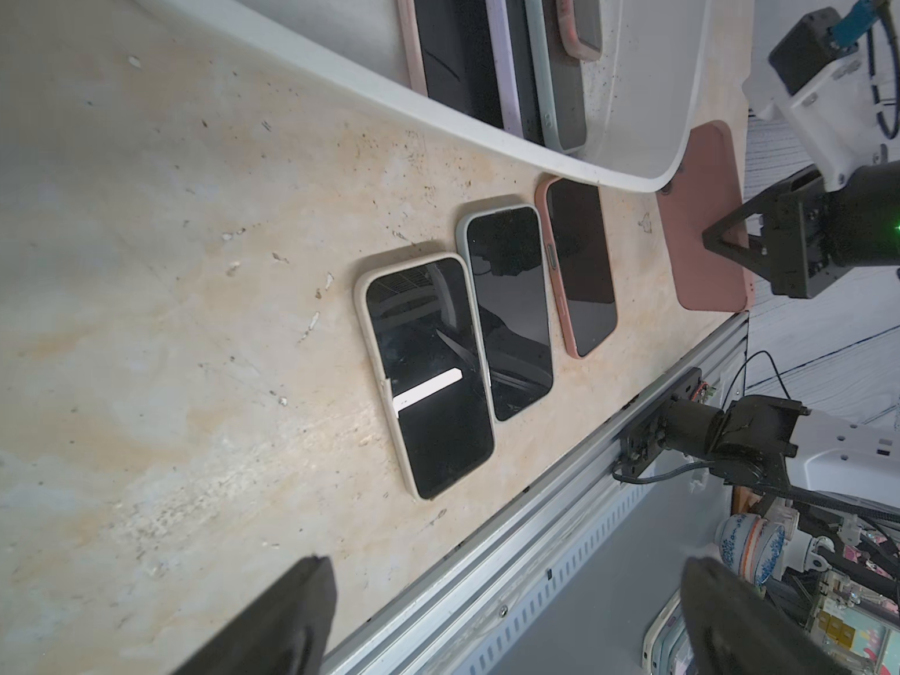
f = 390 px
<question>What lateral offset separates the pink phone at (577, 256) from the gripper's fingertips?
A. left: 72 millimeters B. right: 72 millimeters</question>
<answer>B</answer>
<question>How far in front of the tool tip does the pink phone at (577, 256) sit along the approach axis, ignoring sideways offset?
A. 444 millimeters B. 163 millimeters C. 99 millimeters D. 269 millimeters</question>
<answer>D</answer>
